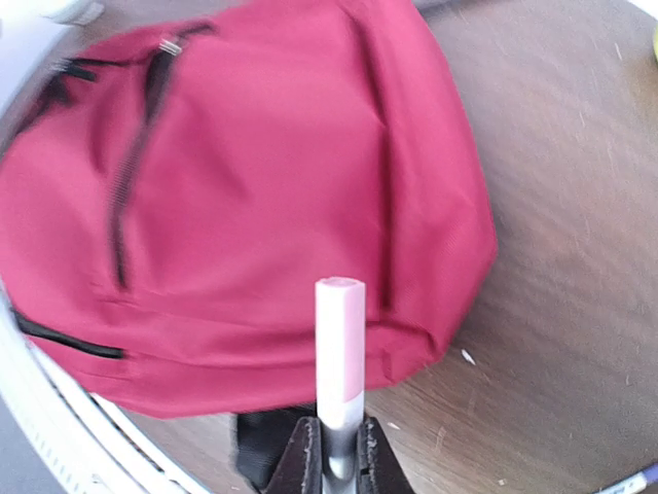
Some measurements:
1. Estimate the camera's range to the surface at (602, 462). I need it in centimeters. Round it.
17 centimeters
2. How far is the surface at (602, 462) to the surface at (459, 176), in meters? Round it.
0.23 meters
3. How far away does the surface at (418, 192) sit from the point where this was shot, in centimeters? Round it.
19 centimeters
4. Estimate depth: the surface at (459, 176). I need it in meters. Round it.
0.17 meters
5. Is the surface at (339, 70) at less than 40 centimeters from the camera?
Yes
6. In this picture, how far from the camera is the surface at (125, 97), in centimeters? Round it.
21 centimeters
